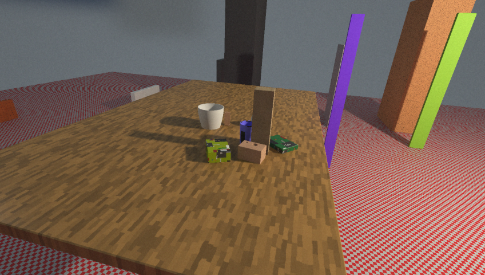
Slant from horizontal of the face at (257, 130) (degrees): 90 deg
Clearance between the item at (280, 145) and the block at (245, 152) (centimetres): 6.1 centimeters
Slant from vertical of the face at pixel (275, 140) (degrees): 90 deg
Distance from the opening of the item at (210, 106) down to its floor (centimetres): 7.5 centimeters
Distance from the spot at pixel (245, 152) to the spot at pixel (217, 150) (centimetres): 8.0 centimeters
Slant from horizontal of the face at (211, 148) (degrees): 0 deg
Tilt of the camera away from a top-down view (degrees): 66 deg
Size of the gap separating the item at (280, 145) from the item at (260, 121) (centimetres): 1.4 centimeters
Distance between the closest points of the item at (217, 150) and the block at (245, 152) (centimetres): 2.4 centimeters
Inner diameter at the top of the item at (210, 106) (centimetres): 9.3 centimeters
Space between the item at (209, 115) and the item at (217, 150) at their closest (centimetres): 15.3 centimeters
